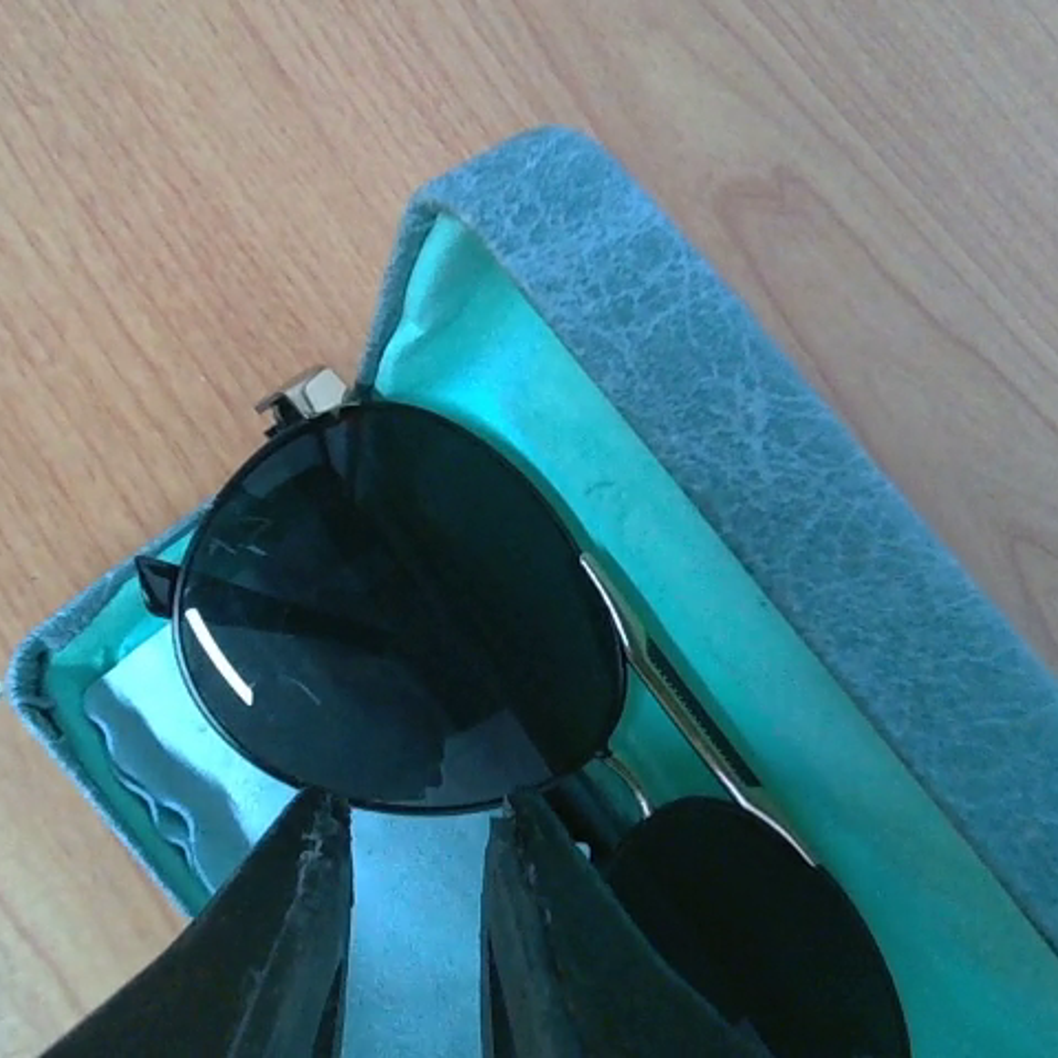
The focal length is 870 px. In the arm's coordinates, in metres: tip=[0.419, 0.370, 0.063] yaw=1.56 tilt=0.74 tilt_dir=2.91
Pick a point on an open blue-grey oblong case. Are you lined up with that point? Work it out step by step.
Open blue-grey oblong case: pixel (741, 419)
Where the gripper would land if lowered vertically: (397, 806)
Offset right in the image: about 0.022 m
Offset up in the image: about 0.035 m
Image right, in the arm's axes = (cos(yaw), sin(yaw)) = (cos(1.56), sin(1.56)) = (0.011, 1.000)
Image up, in the arm's axes = (-sin(yaw), cos(yaw)) = (-1.000, 0.011)
Move = offset right * image right + offset up * image up = 0.022 * (0.011, 1.000) + 0.035 * (-1.000, 0.011) = (-0.035, 0.022) m
Target = tip + move = (0.419, 0.370) + (-0.035, 0.022) = (0.384, 0.392) m
Length of the move = sqrt((-0.035)^2 + 0.022^2) = 0.041 m
Lined up (within 0.02 m)? 0.041 >= 0.02, so no
